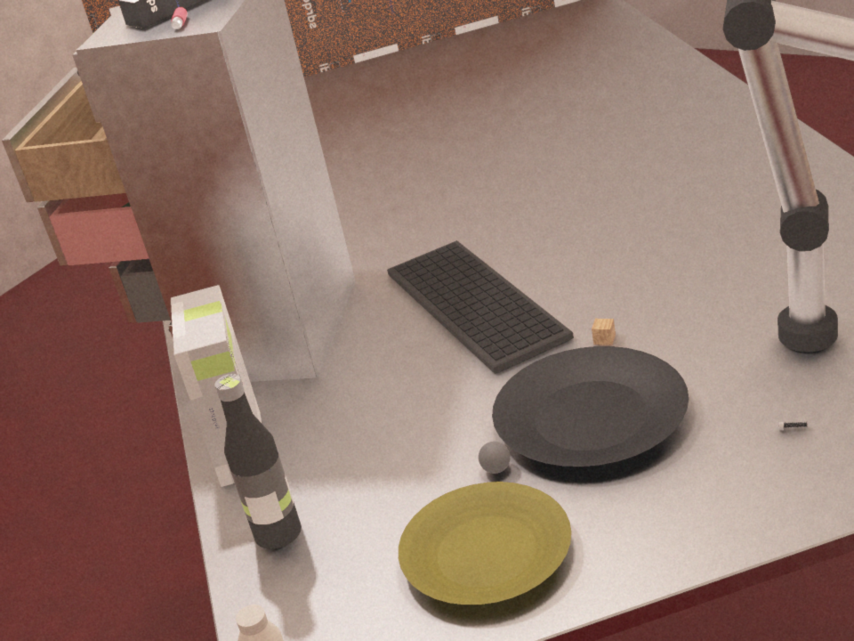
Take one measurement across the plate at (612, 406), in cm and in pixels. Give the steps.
Actual size ≈ 25.0 cm
Endpoints: (493, 406), (687, 406)
Apparent size = 687 - 493 = 194 px
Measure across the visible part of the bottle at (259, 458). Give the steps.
Actual size ≈ 5.9 cm
Endpoints: (229, 469), (277, 453)
Apparent size = √((277 - 229)² + (469 - 453)²) = 51 px
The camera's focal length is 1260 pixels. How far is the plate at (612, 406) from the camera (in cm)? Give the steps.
Depth = focal length · actual size / apparent size = 1260 · 25.0 / 194 = 162.4 cm
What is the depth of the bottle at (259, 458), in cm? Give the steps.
Depth = focal length · actual size / apparent size = 1260 · 5.9 / 51 = 145.8 cm
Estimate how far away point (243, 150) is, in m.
1.64
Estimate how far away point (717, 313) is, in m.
1.77
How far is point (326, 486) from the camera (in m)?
1.61
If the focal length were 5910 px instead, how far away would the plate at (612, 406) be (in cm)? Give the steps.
Depth = focal length · actual size / apparent size = 5910 · 25.0 / 194 = 761.6 cm
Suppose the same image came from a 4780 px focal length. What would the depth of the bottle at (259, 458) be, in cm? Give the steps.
Depth = focal length · actual size / apparent size = 4780 · 5.9 / 51 = 553.0 cm
